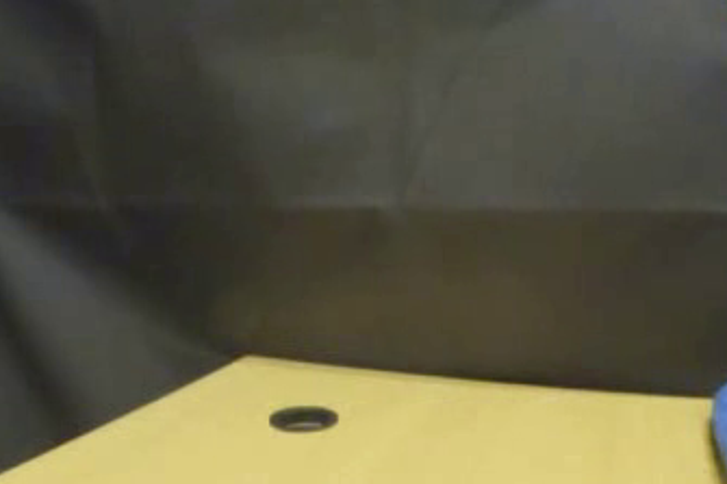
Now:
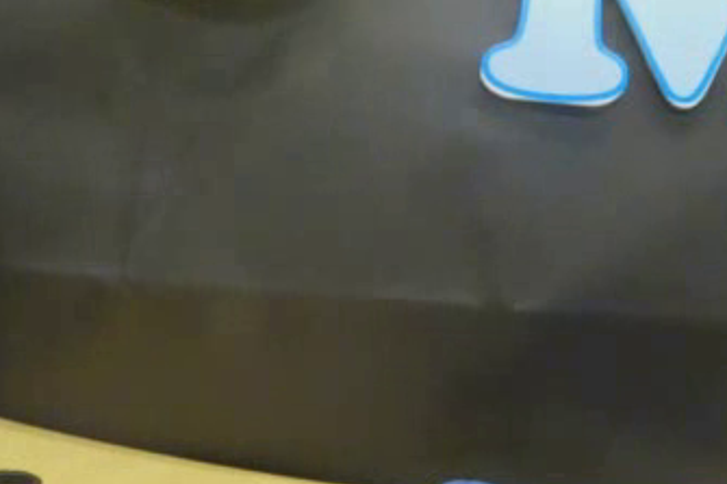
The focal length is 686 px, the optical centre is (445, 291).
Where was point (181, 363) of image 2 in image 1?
[465, 287]
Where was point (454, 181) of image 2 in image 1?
[723, 101]
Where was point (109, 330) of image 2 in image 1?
[387, 261]
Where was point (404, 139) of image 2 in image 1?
[671, 63]
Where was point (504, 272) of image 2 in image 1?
out of view
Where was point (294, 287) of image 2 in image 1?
[579, 207]
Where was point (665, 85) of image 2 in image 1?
out of view
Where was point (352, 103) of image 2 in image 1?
[616, 29]
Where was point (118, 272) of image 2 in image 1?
[395, 203]
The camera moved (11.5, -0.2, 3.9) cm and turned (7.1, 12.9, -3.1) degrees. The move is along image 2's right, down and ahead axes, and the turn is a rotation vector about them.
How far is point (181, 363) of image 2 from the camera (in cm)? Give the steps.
Match in image 1: (465, 287)
Lens distortion: too large to triangulate
Depth ≈ 59.7 cm
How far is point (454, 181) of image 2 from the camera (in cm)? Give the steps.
Match in image 1: (723, 101)
Lens distortion: too large to triangulate
Depth ≈ 57.8 cm
